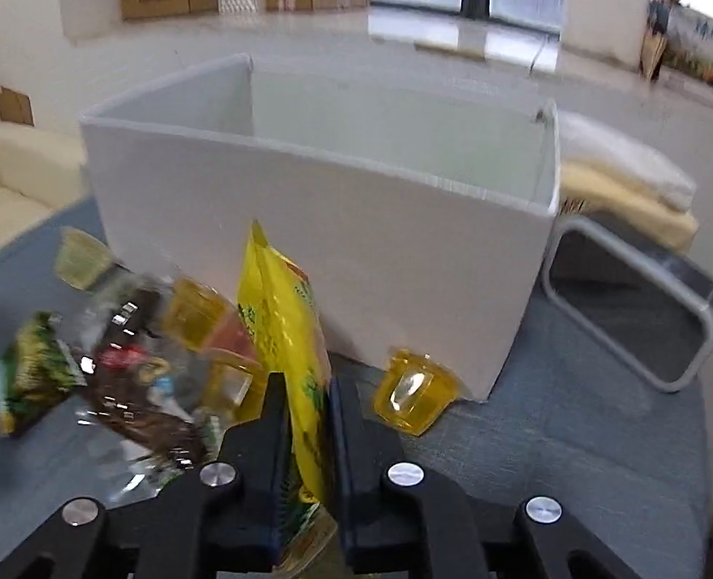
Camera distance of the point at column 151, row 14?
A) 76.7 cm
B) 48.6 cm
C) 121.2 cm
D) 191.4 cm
A
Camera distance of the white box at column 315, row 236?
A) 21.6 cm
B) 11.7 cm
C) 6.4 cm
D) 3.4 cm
A
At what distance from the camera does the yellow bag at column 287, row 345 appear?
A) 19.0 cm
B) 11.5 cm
B
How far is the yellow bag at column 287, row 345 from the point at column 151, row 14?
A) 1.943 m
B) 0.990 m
B
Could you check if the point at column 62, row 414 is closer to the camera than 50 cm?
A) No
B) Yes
B
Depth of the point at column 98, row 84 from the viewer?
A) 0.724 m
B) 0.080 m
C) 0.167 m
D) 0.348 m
A
